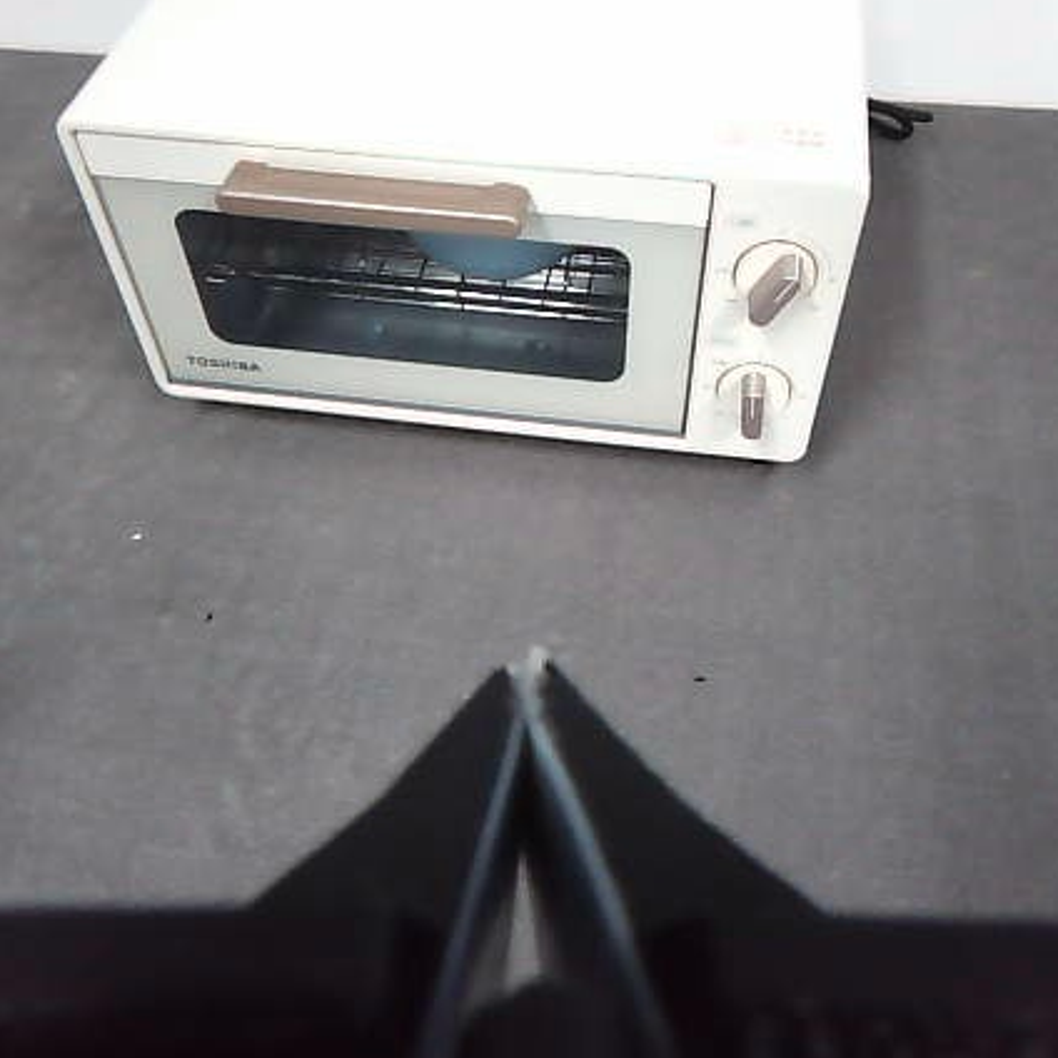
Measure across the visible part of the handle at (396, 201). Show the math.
Actual size ≈ 13.2 cm
Opposite edges: (224, 186), (527, 213)
Size in the image = √((527 - 224)² + (213 - 186)²) = 304 px
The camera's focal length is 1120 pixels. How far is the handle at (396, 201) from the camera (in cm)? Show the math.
Depth = focal length · actual size / size in the image = 1120 · 13.2 / 304 = 48.6 cm
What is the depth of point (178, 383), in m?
0.629
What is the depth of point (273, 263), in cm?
55.2
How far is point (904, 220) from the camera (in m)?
0.771
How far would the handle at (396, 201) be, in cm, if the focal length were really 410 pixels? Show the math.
Depth = focal length · actual size / size in the image = 410 · 13.2 / 304 = 17.8 cm
